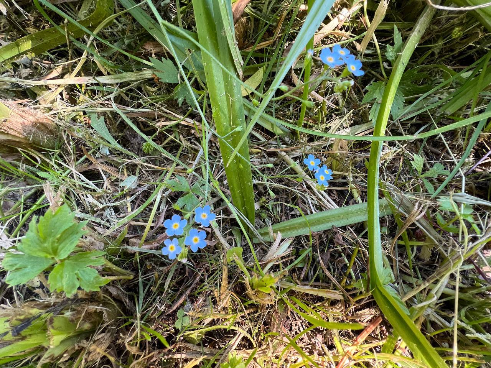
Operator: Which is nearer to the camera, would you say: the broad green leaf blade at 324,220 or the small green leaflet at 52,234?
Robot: The small green leaflet.
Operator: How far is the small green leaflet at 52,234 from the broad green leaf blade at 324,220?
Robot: Roughly 9.7 cm.
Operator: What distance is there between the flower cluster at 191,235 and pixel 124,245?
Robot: Roughly 3.8 cm.
